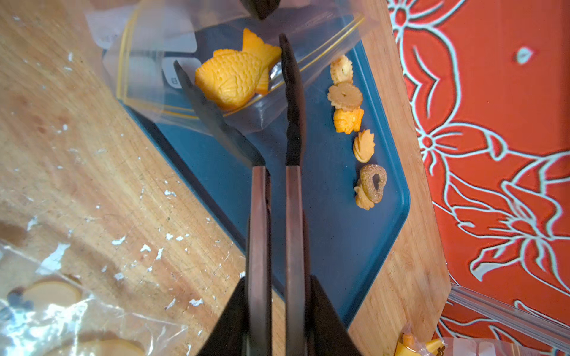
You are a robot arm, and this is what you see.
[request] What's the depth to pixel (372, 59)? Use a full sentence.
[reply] Pixel (372, 59) lies at roughly 30.4 cm from the camera.
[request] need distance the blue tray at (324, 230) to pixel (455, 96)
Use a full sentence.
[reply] The blue tray at (324, 230) and pixel (455, 96) are 33.8 cm apart.
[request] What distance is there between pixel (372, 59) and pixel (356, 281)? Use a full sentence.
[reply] The estimated distance from pixel (356, 281) to pixel (372, 59) is 31.5 cm.
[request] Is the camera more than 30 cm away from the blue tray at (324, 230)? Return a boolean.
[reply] false
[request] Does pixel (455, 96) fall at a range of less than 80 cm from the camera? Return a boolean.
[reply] true
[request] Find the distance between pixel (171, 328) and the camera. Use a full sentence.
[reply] From where the picture was taken, pixel (171, 328) is about 16.6 cm away.
